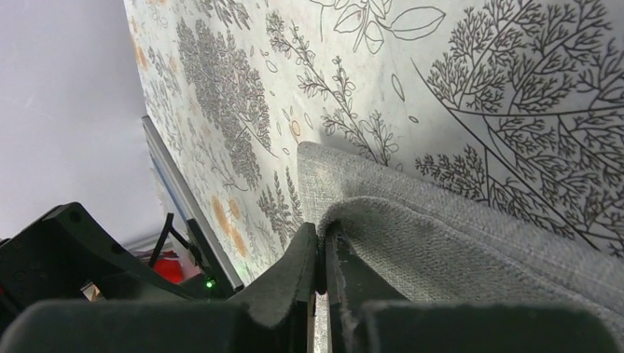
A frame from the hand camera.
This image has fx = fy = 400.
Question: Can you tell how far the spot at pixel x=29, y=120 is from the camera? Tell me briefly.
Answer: Close to 21.3 inches.

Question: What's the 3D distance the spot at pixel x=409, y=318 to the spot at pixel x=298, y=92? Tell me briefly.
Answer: Somewhere around 6.2 inches.

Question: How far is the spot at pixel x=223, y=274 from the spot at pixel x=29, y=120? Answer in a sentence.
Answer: My estimate is 13.4 inches.

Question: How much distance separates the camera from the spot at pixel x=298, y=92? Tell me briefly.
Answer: 7.1 inches, roughly.

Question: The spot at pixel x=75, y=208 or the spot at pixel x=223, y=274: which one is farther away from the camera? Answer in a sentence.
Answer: The spot at pixel x=223, y=274 is further.

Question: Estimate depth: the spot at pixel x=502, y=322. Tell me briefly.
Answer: Close to 1.2 inches.

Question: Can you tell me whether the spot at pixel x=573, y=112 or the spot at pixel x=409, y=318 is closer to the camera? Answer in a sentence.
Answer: Pretty sure it's the spot at pixel x=409, y=318.

